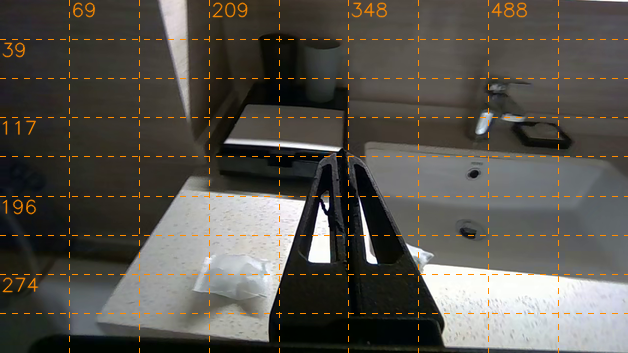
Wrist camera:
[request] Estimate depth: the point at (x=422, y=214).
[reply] about 66.2 centimetres
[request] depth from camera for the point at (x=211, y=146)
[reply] about 62.0 centimetres
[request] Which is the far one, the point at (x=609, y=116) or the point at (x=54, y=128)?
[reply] the point at (x=609, y=116)
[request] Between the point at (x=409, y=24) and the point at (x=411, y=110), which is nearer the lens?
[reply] the point at (x=409, y=24)
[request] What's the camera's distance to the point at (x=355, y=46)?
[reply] about 68.2 centimetres
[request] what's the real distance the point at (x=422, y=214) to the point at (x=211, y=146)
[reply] about 44.4 centimetres
